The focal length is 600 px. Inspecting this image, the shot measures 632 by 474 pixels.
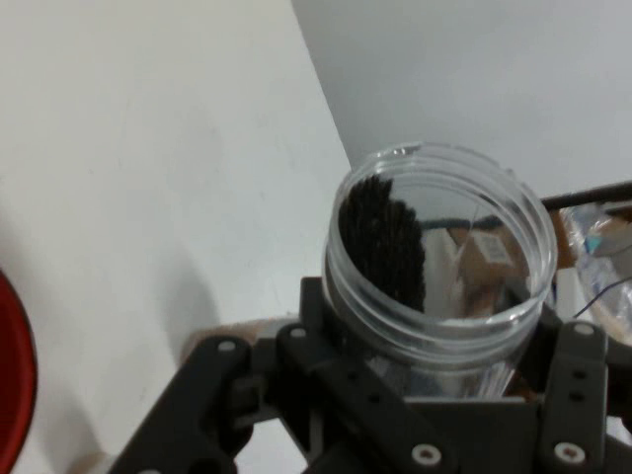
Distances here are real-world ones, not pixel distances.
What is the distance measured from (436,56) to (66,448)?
89.1 centimetres

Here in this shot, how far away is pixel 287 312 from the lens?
625 mm

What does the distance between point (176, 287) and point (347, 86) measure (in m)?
0.764

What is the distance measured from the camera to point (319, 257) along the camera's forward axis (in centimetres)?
70.0

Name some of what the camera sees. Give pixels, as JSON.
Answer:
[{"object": "clear jar", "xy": [439, 268]}]

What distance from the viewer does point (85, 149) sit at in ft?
1.456

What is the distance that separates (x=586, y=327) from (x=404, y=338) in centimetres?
4.6

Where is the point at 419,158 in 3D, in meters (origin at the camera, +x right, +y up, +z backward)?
(0.031, 0.024, -0.183)

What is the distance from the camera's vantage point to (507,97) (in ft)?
3.474

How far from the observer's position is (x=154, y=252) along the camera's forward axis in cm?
48.2

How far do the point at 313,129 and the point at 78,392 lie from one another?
0.452 meters

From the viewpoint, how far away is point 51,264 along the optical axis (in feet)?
1.320

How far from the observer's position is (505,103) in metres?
1.067

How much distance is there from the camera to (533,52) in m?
0.995

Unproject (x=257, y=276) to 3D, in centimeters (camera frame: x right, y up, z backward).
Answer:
(-6.0, -4.1, -59.2)

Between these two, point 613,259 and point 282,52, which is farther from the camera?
point 613,259

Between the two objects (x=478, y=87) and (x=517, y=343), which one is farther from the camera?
(x=478, y=87)

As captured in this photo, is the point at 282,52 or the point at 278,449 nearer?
the point at 278,449
